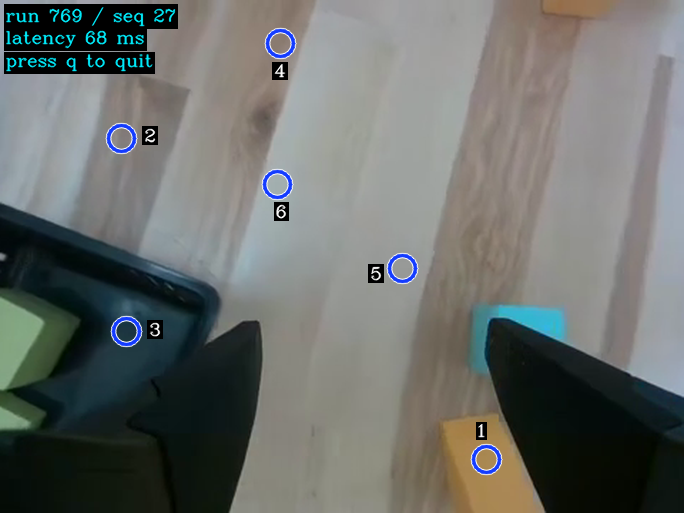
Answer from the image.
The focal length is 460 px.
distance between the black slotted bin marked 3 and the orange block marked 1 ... 165 mm
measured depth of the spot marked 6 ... 217 mm
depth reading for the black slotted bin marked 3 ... 201 mm
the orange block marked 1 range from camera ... 195 mm
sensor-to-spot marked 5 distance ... 218 mm
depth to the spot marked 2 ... 212 mm
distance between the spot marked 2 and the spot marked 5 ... 144 mm
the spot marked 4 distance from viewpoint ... 224 mm
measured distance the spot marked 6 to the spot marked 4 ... 70 mm
